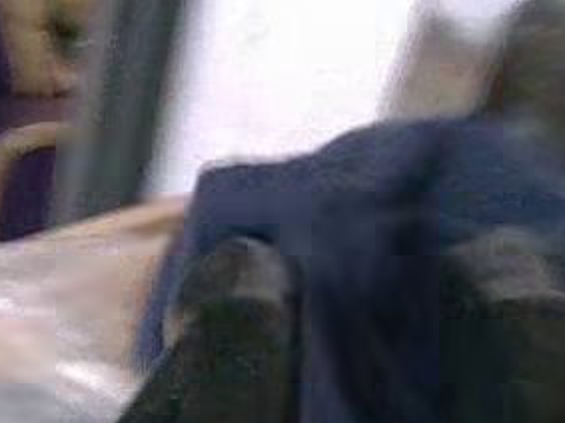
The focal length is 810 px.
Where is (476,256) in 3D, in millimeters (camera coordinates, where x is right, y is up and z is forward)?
(23, -5, 97)

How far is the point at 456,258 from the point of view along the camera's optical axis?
0.325ft

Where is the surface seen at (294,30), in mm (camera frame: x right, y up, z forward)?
(10, 142, 639)

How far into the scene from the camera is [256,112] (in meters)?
0.661

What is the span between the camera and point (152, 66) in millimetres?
707

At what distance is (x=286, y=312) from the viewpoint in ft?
0.247

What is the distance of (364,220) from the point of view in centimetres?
11.5

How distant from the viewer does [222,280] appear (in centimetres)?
8.2

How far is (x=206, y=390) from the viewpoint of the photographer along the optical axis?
0.066m

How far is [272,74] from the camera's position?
65.0 centimetres

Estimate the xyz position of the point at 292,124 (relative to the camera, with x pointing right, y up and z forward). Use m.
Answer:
(0.008, 0.070, 0.651)

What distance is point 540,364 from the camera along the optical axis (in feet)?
0.223
